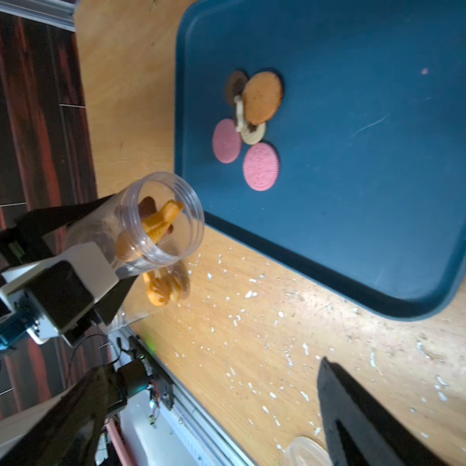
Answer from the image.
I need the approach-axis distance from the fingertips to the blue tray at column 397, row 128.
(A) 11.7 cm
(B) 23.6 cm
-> A
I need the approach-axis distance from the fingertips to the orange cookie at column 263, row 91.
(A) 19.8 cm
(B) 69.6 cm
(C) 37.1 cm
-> A
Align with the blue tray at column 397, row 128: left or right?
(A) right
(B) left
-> A
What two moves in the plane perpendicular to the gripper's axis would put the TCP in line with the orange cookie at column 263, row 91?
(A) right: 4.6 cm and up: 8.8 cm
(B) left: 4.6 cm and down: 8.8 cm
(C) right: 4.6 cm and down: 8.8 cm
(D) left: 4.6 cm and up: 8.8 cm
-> A
